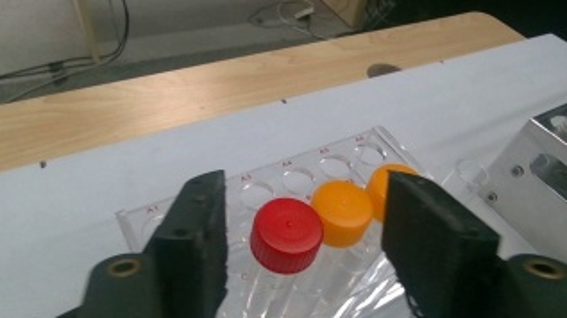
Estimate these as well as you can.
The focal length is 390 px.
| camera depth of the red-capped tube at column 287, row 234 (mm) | 110 |
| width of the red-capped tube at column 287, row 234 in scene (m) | 0.02 |
